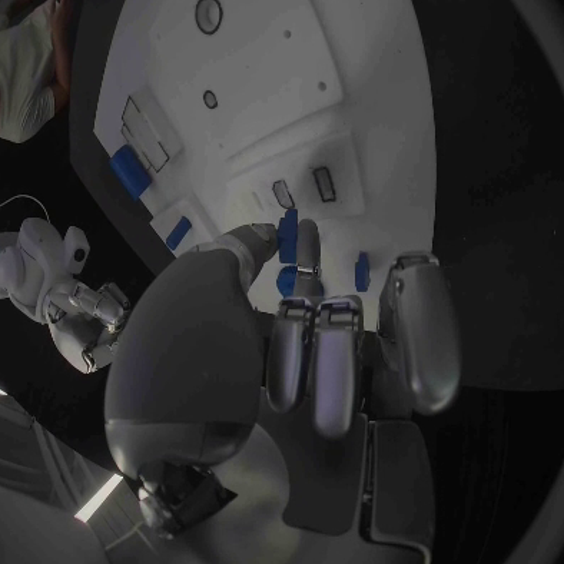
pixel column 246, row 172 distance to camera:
15 cm
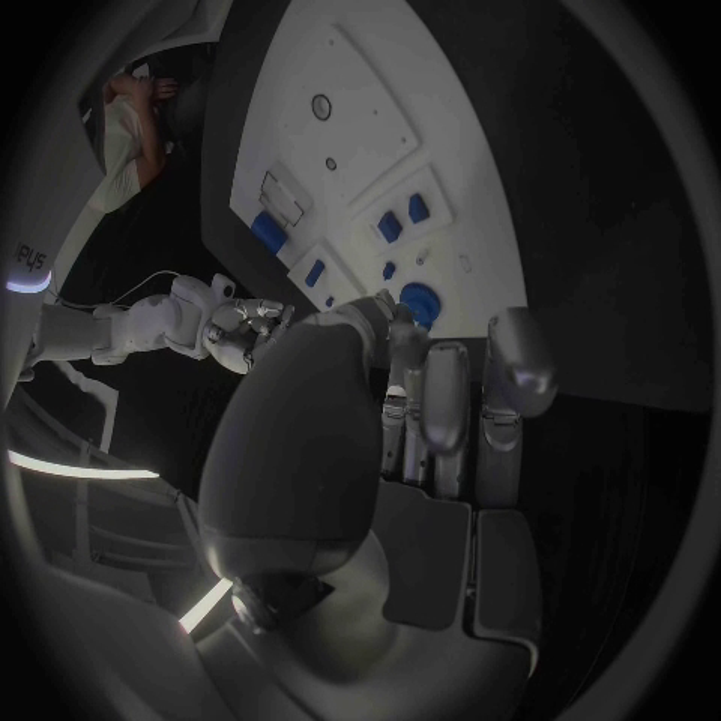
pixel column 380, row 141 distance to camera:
14 cm
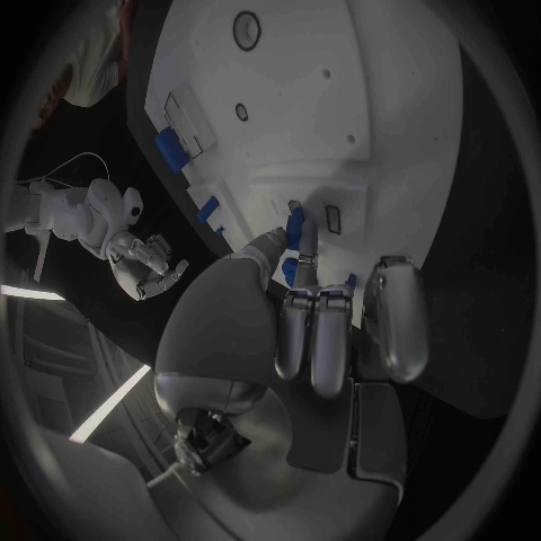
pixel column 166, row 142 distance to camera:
16 cm
